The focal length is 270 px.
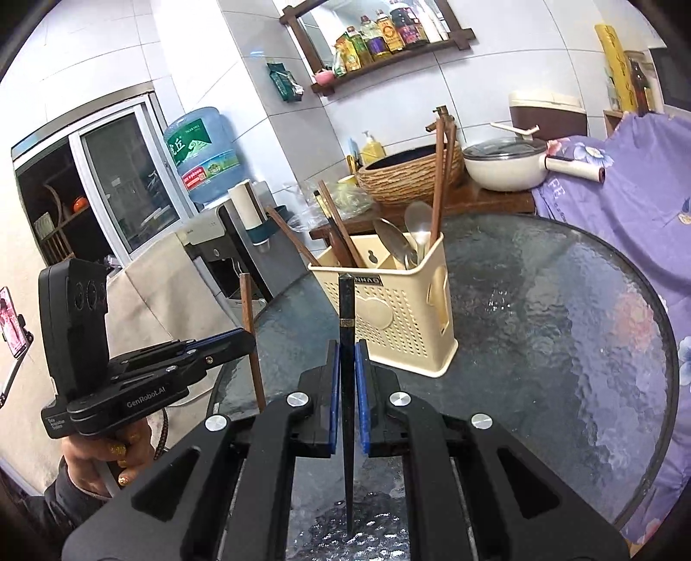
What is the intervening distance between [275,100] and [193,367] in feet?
3.511

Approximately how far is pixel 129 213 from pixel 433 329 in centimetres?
126.5

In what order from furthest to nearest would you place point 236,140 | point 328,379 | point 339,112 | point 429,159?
1. point 339,112
2. point 236,140
3. point 429,159
4. point 328,379

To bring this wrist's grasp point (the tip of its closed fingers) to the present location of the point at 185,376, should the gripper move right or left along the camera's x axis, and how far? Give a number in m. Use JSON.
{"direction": "left", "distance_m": 0.096}

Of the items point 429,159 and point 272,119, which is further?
point 272,119

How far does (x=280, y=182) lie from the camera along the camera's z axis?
1.004 meters

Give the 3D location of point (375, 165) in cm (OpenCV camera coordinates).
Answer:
(12.1, -45.6, 100.0)

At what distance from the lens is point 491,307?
34.4 cm

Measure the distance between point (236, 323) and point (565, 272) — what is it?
4.376 ft

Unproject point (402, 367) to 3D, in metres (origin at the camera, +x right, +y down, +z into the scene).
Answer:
(0.072, 0.112, 0.319)

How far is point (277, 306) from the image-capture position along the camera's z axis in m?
0.601

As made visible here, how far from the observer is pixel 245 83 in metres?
0.772

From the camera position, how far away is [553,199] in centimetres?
52.9

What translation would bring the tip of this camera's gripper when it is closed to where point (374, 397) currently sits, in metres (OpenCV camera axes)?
(0.009, 0.004, -0.046)

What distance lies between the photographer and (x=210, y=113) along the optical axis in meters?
0.799

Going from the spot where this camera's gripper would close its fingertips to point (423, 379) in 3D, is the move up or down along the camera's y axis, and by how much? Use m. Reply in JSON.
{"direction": "down", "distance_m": 0.086}

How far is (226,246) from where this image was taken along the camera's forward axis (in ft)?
3.093

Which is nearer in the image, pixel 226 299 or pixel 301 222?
pixel 301 222

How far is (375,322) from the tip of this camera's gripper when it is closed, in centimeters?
16.5

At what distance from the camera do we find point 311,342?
443 millimetres

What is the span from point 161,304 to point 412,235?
110.7 cm

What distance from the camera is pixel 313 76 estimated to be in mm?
1011

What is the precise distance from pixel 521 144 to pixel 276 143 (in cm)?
85.0

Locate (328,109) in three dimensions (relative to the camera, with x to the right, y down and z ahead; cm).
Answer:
(-8.1, -82.7, 111.3)

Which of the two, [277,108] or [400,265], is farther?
[277,108]

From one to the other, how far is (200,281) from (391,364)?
107.4 centimetres

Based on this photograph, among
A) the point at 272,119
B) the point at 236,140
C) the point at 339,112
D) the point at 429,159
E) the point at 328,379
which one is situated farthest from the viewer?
the point at 339,112
